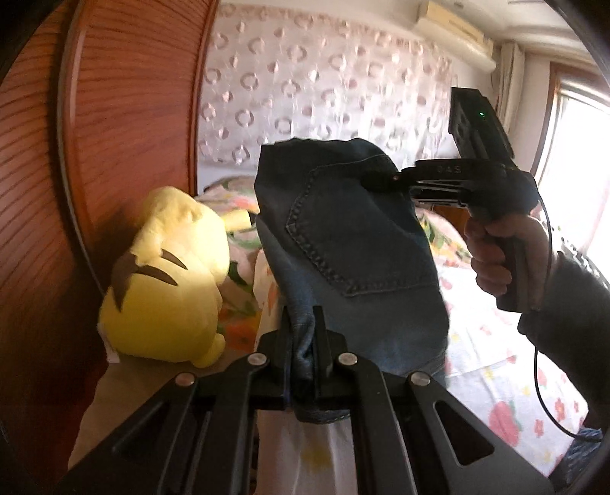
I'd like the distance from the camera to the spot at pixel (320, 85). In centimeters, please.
It's roughly 144.1 cm from the lens.

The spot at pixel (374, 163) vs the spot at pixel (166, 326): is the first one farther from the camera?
No

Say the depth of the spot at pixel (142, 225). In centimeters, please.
Approximately 36.5 cm.

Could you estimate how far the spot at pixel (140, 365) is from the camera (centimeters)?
The camera is 33.2 cm from the spot at pixel (140, 365).

